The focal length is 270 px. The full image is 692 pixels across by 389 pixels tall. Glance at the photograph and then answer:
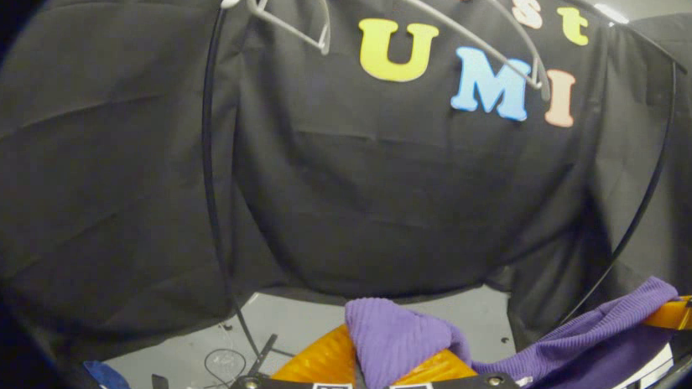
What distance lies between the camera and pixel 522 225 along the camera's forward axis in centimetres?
97.0

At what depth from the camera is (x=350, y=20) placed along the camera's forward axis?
2.851 feet

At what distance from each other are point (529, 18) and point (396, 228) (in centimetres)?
116.9

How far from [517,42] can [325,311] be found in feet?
4.922

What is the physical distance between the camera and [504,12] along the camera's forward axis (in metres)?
0.237

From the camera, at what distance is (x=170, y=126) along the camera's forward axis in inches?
29.42

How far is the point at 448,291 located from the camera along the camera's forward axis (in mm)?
1183

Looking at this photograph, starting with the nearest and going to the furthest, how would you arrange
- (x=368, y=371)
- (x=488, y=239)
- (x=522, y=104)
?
(x=368, y=371)
(x=522, y=104)
(x=488, y=239)

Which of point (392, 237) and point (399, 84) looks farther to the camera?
point (392, 237)

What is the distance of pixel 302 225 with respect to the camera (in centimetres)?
107.5

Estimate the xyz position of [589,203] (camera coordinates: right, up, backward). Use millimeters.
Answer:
(1067, -63, -817)

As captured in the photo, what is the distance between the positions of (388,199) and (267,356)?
0.854m

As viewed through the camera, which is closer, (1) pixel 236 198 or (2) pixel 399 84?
(2) pixel 399 84

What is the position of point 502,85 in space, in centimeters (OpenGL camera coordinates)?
(57.6, 46.0, -79.5)

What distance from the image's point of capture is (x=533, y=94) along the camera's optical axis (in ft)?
2.507

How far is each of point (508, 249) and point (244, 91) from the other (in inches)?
54.34

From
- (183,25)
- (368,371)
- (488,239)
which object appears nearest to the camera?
(368,371)

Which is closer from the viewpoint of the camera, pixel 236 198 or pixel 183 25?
pixel 183 25

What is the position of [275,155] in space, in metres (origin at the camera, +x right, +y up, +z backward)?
(-0.279, 0.171, -1.019)

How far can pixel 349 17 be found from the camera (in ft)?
2.844

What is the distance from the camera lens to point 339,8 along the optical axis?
86.4 centimetres

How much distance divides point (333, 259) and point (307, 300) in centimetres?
26.5

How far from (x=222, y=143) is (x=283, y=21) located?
0.652 m
